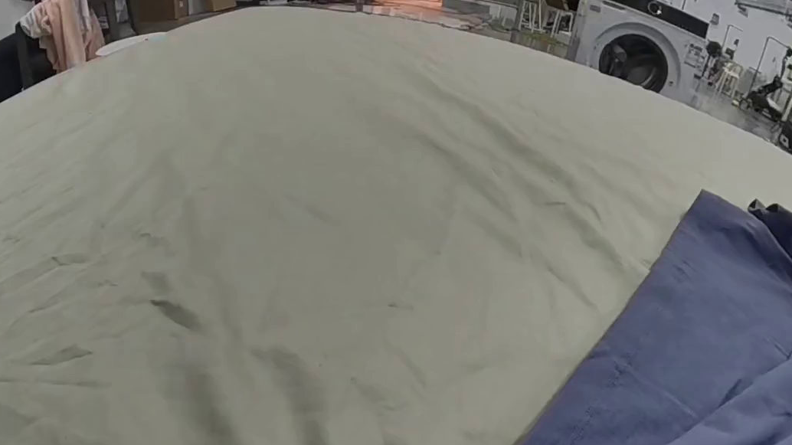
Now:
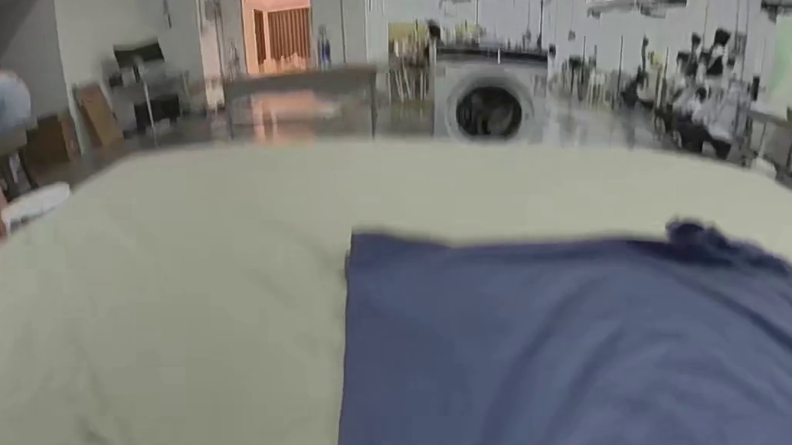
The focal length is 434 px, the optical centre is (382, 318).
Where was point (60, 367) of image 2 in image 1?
[141, 195]
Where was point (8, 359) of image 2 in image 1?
[69, 177]
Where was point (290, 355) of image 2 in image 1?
[486, 252]
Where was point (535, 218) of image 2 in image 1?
[723, 186]
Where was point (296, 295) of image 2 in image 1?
[484, 178]
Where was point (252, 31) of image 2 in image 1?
out of view
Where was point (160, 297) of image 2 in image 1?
[296, 137]
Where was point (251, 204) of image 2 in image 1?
[409, 70]
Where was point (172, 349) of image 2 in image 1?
[312, 202]
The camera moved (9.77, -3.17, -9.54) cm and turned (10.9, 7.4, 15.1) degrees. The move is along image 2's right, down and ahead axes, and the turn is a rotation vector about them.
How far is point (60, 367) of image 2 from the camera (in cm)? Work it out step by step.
In image 1: (141, 195)
Lens distortion: too large to triangulate
Estimated depth ≈ 33.0 cm
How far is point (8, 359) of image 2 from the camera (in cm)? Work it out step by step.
In image 1: (69, 177)
Lens distortion: too large to triangulate
Estimated depth ≈ 33.3 cm
